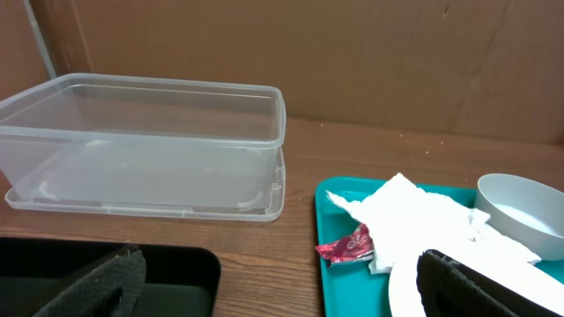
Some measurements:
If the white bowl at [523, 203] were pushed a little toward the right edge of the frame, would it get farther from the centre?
yes
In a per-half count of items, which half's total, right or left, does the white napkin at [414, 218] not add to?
left
